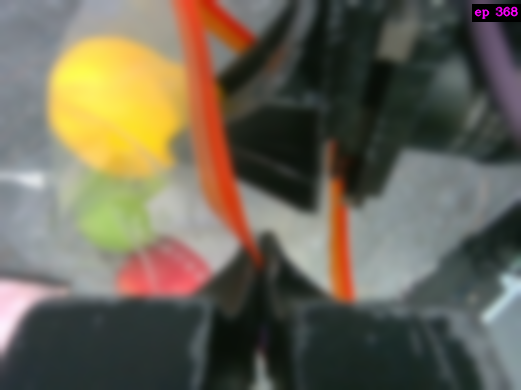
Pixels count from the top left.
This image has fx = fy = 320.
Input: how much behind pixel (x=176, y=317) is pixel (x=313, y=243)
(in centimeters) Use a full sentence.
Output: The additional distance from the camera to pixel (x=313, y=243), beyond pixel (x=176, y=317), is 34.9 cm.
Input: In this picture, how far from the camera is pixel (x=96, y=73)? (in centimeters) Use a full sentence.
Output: The range from the camera to pixel (x=96, y=73) is 14.6 cm.
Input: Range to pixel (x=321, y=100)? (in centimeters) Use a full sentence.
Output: The camera's distance to pixel (x=321, y=100) comes out to 9.6 cm.
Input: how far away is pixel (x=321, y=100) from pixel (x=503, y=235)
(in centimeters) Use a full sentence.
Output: In the real scene, pixel (x=503, y=235) and pixel (x=321, y=100) are separated by 50.9 cm, point to point.
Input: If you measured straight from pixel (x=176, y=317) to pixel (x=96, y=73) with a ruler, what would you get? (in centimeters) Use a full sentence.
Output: The straight-line distance between pixel (x=176, y=317) and pixel (x=96, y=73) is 15.0 cm.
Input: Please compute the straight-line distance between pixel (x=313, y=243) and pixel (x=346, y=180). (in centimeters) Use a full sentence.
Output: Measured in 3D, the distance from pixel (x=313, y=243) to pixel (x=346, y=180) is 25.0 cm.
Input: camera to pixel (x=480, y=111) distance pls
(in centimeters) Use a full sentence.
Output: The range from the camera to pixel (x=480, y=111) is 9.5 cm.
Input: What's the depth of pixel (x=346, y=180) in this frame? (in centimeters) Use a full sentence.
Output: In camera coordinates, pixel (x=346, y=180) has a depth of 14.0 cm.
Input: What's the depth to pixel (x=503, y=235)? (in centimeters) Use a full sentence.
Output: Relative to the camera, pixel (x=503, y=235) sits at a depth of 46.7 cm.
